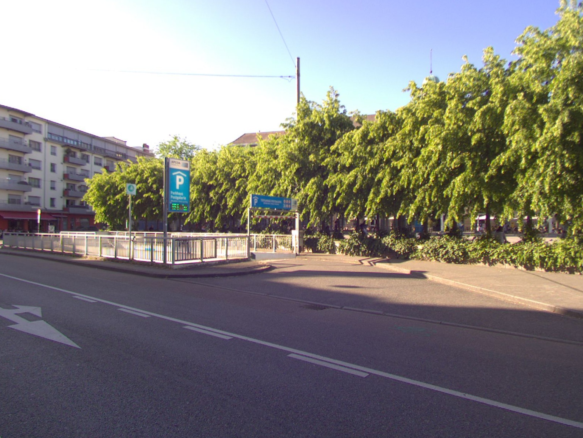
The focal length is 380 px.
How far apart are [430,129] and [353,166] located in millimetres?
5108

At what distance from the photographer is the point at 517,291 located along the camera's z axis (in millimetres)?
9044

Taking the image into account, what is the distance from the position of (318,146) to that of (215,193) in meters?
10.4

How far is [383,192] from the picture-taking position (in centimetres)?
1611

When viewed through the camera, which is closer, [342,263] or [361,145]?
[342,263]

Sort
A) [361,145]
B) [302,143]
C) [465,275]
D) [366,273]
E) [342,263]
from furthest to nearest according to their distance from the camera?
[302,143] > [361,145] > [342,263] > [366,273] > [465,275]

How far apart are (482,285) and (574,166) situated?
464 centimetres

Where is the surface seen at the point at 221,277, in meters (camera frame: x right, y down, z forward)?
(-2.25, 1.80, 11.88)

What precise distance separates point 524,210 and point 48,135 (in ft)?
218

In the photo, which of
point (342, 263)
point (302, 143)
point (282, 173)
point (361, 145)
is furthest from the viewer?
point (282, 173)

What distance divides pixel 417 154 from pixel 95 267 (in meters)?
13.7

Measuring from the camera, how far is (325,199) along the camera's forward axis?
19.8 meters

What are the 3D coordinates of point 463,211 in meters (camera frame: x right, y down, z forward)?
(6.45, -0.29, 14.83)

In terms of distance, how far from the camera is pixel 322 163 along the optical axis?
65.9 ft

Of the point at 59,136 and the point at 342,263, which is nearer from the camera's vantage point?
the point at 342,263

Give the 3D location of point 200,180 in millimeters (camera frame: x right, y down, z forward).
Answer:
(-7052, -2908, 28623)

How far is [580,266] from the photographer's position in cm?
1199

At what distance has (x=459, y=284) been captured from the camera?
1039 cm

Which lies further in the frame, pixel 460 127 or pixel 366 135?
pixel 366 135

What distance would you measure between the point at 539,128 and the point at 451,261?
18.4 feet

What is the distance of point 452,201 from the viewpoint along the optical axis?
1443cm

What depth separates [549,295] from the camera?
8540 millimetres

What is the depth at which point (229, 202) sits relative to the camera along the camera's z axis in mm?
26719
